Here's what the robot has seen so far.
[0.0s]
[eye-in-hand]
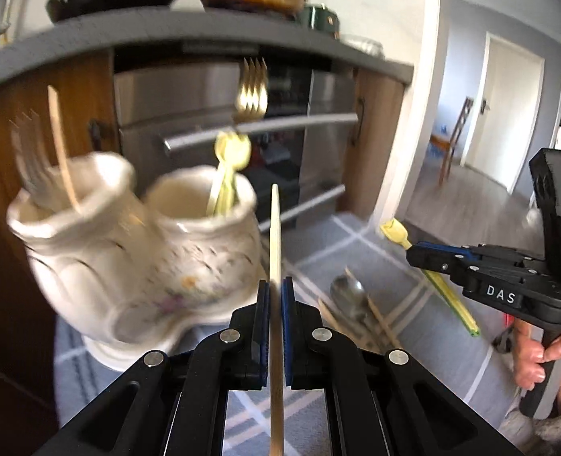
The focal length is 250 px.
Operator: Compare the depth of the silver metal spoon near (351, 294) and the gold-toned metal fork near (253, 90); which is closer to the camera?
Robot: The gold-toned metal fork is nearer.
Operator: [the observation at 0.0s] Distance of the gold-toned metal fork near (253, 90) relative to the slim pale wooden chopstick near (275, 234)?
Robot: Just about 129 millimetres.
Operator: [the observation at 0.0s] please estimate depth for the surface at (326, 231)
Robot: Somewhere near 339 millimetres.
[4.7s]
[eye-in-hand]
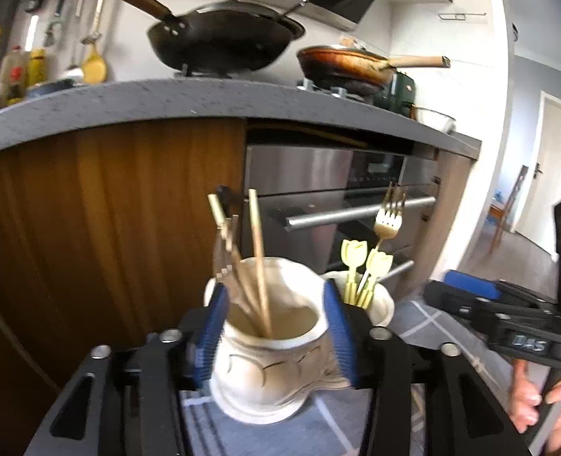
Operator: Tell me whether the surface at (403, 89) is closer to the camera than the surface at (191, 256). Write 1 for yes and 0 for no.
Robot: 0
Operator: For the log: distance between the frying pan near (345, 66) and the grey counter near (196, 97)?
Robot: Around 509 millimetres.
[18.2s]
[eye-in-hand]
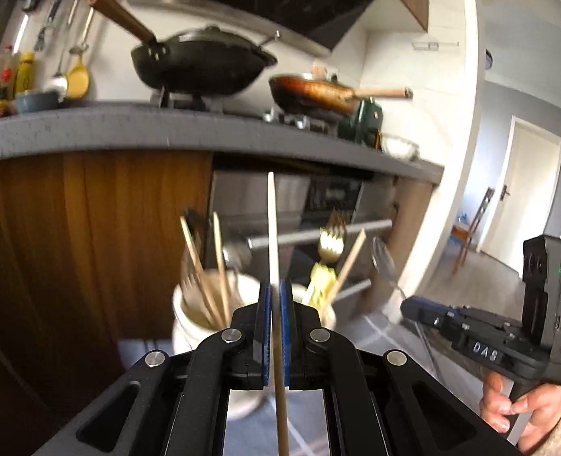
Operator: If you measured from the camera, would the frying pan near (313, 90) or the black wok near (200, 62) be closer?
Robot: The black wok is nearer.
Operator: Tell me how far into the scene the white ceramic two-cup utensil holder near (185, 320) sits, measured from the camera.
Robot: Depth: 160 millimetres.
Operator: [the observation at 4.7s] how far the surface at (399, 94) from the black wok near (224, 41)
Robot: It's about 870 millimetres.
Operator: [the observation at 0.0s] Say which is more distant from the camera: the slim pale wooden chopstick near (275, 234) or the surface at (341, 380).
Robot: The slim pale wooden chopstick near (275, 234) lies farther out.
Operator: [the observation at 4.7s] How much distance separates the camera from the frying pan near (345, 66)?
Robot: Looks like 544 millimetres.
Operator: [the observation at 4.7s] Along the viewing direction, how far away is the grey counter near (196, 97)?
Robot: The depth is 223 millimetres.
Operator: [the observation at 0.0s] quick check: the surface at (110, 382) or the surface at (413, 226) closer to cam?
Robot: The surface at (110, 382) is nearer the lens.
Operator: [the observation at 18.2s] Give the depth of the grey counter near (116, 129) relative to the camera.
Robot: It's roughly 217 millimetres from the lens.
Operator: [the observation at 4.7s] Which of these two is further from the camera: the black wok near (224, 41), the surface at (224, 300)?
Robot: That's the black wok near (224, 41).
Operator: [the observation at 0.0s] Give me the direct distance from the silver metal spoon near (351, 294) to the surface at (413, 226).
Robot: I get 1285 millimetres.
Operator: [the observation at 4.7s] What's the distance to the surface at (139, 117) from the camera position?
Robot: It's roughly 202 millimetres from the lens.
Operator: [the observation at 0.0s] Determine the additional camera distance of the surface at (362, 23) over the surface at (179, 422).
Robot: That's about 750 millimetres.
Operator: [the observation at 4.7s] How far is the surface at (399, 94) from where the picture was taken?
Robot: 899 millimetres.
